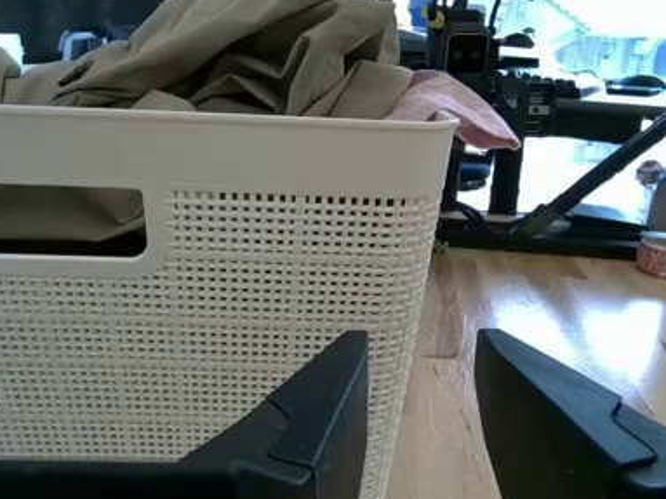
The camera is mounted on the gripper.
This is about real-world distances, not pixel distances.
how far away is point [552, 275] from point [333, 157]
A rough figure will do. Spell it out.
sixty-nine centimetres
what's the real distance point [2, 298] to point [345, 378]
A rough figure will do. Spell it out.
seventeen centimetres
What depth would a depth sensor at the camera report for point [506, 197]? A rough figure will do. Spell it out.
one hundred fourteen centimetres
